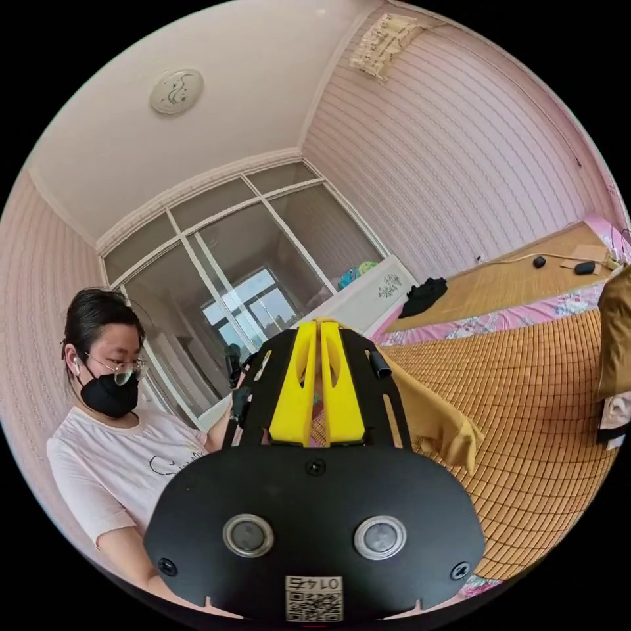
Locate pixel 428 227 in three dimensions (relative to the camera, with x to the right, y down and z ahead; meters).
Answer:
(0.968, -0.833, 1.312)

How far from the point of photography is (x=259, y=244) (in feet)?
4.938

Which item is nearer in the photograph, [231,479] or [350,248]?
[231,479]

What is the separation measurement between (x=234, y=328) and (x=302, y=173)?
1834 mm

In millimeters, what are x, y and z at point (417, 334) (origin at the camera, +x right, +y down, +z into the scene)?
(623, 72, 1053)

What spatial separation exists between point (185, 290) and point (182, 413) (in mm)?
1035

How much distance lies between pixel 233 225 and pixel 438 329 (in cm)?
178.9

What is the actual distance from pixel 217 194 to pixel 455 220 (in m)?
2.141

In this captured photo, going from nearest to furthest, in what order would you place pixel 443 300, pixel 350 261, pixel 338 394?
pixel 338 394 → pixel 443 300 → pixel 350 261

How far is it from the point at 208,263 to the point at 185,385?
1040 millimetres

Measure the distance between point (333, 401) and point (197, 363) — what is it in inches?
64.14

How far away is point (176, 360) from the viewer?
4.096 feet

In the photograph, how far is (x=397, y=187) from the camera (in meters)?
1.274

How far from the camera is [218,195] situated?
1.392 meters

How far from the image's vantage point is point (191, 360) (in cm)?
130.8

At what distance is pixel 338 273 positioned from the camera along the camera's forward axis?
1.745 meters

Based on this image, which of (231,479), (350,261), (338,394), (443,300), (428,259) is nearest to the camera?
(231,479)

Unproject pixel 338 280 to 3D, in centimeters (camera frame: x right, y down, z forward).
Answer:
(20.6, -40.1, 173.9)

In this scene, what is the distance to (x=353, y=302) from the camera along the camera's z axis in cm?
156.0

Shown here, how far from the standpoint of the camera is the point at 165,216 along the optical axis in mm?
1203

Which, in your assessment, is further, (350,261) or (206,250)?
(350,261)

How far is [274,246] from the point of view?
1.547 meters

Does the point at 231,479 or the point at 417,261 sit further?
the point at 417,261
